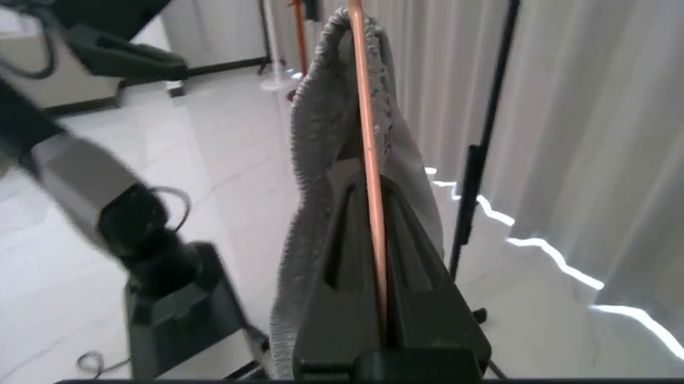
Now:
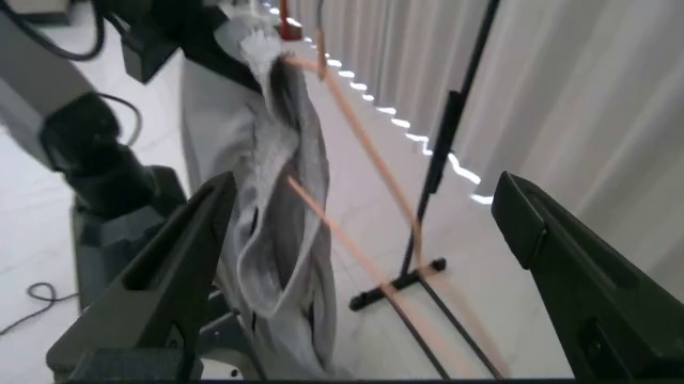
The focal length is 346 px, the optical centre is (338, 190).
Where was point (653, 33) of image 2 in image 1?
[671, 68]
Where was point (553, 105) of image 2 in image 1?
[578, 143]
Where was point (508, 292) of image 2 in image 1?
[559, 343]
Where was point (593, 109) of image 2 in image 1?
[622, 145]
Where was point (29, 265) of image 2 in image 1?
[80, 334]
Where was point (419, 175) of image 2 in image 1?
[450, 223]
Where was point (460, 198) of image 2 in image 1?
[494, 243]
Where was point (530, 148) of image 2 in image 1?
[562, 187]
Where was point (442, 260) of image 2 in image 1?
[483, 311]
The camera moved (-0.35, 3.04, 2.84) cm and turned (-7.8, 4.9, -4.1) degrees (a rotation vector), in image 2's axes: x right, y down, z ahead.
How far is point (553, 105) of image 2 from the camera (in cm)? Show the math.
In image 1: (578, 143)
Lens distortion: small
Without the rotation = (578, 143) rotated by (7.8, -4.9, 4.1) degrees = (546, 114)
Disparity in y = 114 - 105 = 9 px, too small to triangulate
Depth by eye ≈ 122.6 cm
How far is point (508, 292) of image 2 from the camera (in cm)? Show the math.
In image 1: (559, 343)
Lens distortion: small
Without the rotation = (559, 343) rotated by (7.8, -4.9, 4.1) degrees = (501, 297)
Disparity in x = 501 - 508 = -7 px, too small to triangulate
Depth by eye ≈ 123.4 cm
